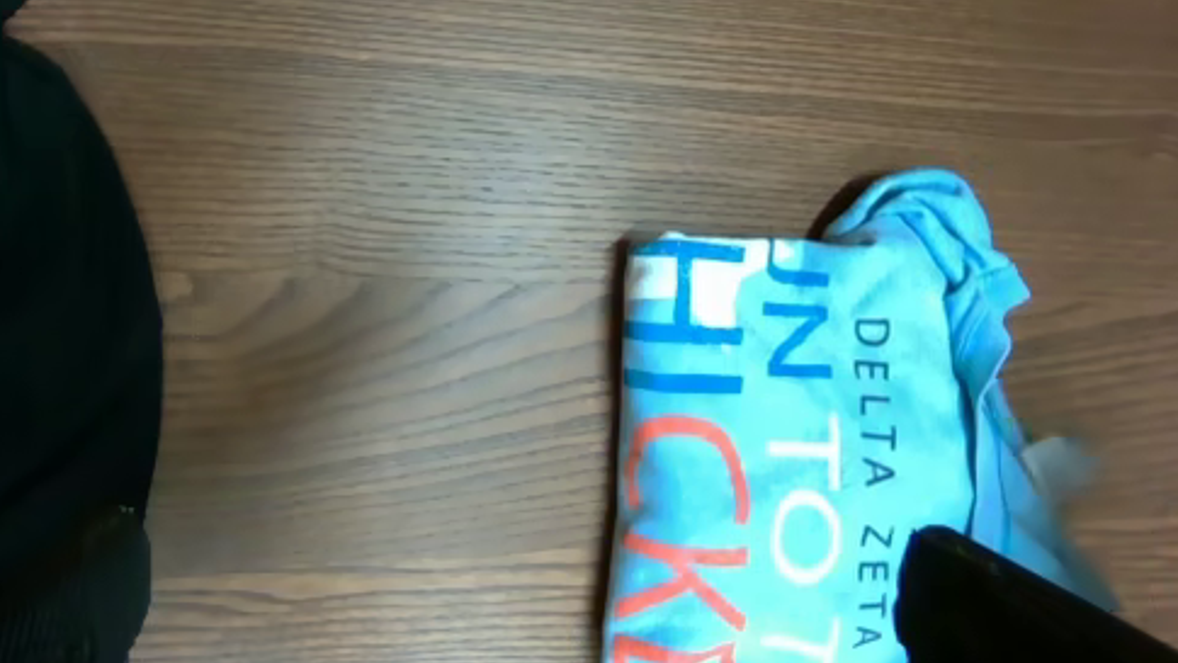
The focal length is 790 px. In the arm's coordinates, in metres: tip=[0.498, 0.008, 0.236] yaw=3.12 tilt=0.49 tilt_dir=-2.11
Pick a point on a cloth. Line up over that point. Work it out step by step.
Cloth: pixel (822, 433)
Spot straight below the gripper: (380, 333)
Offset right in the picture ~ 0.179 m
Offset up in the picture ~ -0.040 m
Picture right, in the arm's axes = (cos(yaw), sin(yaw)) = (cos(3.12), sin(3.12)) = (-1.000, 0.022)
Picture up, in the arm's axes = (-sin(yaw), cos(yaw)) = (-0.022, -1.000)
Move = offset right * picture right + offset up * picture up = 0.179 * (-1.000, 0.022) + (-0.040) * (-0.022, -1.000) = (-0.178, 0.044) m
New position = tip + move = (0.498, 0.008) + (-0.178, 0.044) = (0.320, 0.052) m
Distance to move = sqrt((-0.178)**2 + 0.044**2) = 0.183 m
Lined up before moving (within 0.02 m)? 0.183 >= 0.02, so no
